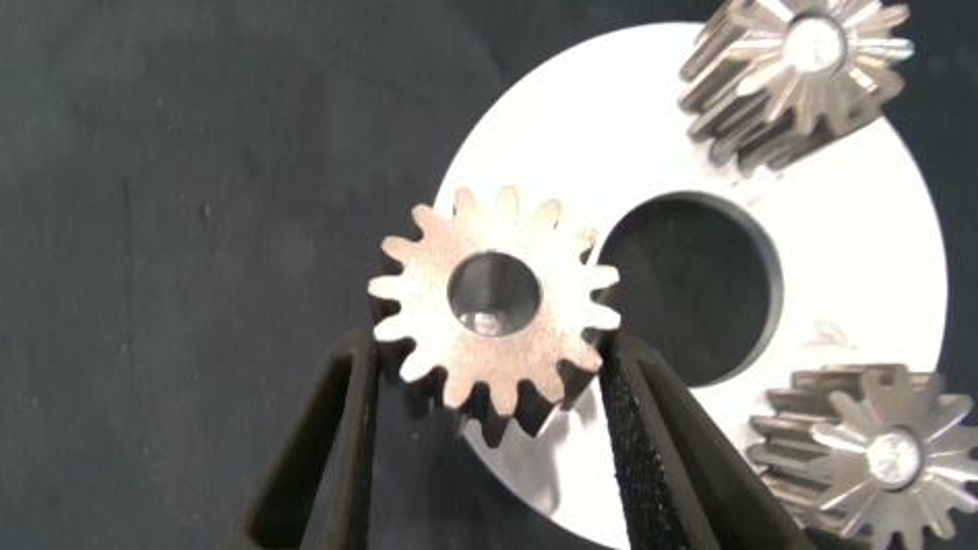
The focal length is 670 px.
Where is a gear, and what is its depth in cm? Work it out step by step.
Pixel: (871, 466)
Opposite edges: (865, 542), (874, 366)
Apparent span = sqrt((874 - 865)^2 + (542 - 366)^2) = 176 px
Physical span: about 4.0 cm
Distance from the camera = focal length * physical span / apparent span = 670 * 4.0 / 176 = 15.2 cm
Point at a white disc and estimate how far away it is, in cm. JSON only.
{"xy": [582, 141], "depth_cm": 17.3}
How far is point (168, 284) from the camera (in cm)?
17.4
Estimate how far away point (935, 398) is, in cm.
15.0
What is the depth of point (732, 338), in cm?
18.0
